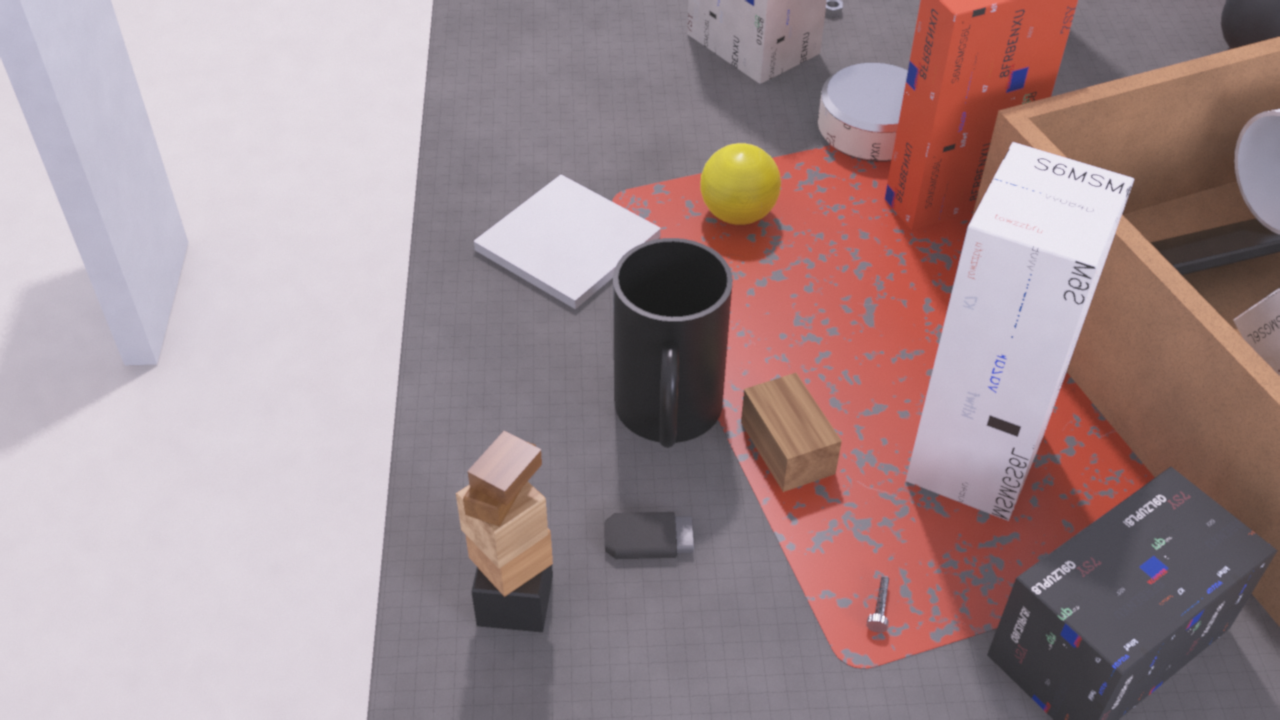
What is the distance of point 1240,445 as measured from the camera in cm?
73.9

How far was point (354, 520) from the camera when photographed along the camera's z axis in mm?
1759

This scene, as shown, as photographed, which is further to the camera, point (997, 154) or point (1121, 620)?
point (997, 154)

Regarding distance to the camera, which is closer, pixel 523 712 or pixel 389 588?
pixel 523 712

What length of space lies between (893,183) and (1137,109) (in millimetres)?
170

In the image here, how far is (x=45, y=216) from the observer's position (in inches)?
84.83

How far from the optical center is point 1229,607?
70.8 cm

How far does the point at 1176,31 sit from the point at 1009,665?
659 millimetres

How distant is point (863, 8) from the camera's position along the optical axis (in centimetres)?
116.3

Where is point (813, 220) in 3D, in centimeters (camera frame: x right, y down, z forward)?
(12.5, -10.0, 97.6)

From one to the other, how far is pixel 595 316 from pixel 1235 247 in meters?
0.426

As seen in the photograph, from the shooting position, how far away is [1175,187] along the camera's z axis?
98.0 centimetres

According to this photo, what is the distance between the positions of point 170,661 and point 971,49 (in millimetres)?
1212

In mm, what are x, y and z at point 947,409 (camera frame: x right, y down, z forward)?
(172, 28, 758)

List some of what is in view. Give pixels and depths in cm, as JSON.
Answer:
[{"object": "mug", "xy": [670, 341], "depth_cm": 76.7}, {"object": "plug", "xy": [648, 535], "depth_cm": 77.8}]

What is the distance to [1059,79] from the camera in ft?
3.594

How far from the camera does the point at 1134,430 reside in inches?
32.54

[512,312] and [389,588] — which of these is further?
[512,312]
